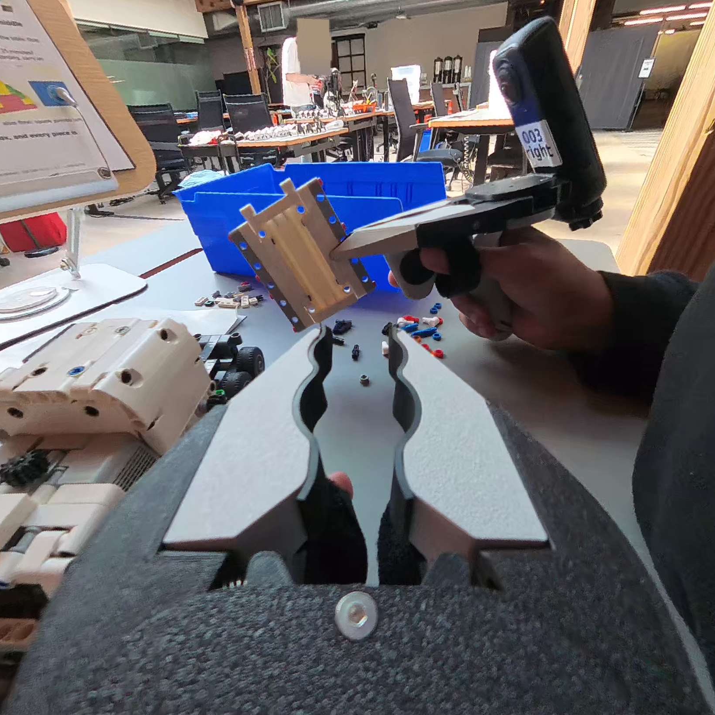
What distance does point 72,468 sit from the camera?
5.30 inches

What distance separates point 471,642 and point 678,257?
77.9 cm

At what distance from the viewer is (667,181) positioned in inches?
22.62

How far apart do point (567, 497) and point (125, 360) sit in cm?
16.4

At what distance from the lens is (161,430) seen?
154 millimetres

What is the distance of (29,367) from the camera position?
15.0 centimetres

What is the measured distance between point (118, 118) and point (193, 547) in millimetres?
519

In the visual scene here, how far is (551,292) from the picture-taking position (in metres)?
0.25

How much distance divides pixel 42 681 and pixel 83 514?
89 millimetres

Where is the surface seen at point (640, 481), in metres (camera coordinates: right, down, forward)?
(0.149, 0.066, 0.180)

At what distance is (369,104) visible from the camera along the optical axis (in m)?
4.37

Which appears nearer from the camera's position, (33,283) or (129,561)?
(129,561)

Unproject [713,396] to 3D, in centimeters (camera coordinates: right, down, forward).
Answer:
(14.7, 1.6, 14.2)

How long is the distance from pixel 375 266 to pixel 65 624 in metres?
0.38

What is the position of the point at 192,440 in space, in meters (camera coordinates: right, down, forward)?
(-0.039, 0.020, 0.084)

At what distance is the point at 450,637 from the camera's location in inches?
1.81

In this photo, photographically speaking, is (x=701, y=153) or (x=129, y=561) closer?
(x=129, y=561)

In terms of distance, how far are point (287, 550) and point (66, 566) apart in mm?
86

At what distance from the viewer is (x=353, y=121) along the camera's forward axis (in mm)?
3899

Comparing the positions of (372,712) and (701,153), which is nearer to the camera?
(372,712)

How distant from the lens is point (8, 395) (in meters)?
0.14
